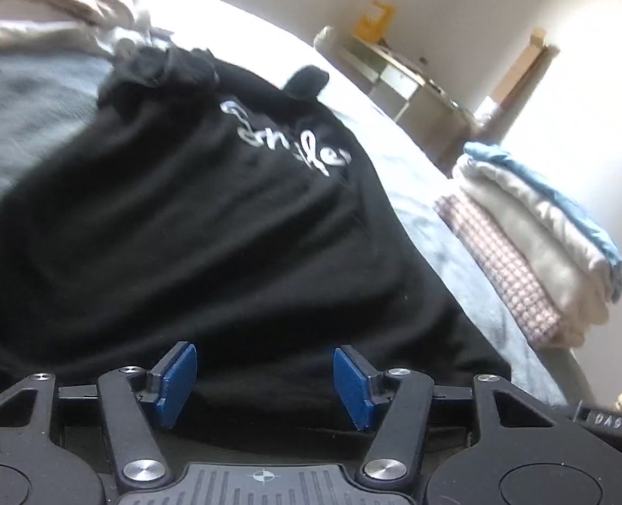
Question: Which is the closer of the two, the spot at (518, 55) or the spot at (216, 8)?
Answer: spot at (216, 8)

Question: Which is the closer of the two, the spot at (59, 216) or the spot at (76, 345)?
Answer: spot at (76, 345)

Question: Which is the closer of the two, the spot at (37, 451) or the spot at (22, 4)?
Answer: spot at (37, 451)

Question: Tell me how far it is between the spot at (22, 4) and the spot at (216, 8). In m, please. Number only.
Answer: 0.880

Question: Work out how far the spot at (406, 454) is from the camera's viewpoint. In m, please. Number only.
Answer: 0.069

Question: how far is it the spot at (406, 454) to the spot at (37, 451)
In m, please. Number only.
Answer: 0.070

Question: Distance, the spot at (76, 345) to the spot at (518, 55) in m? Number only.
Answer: 2.338

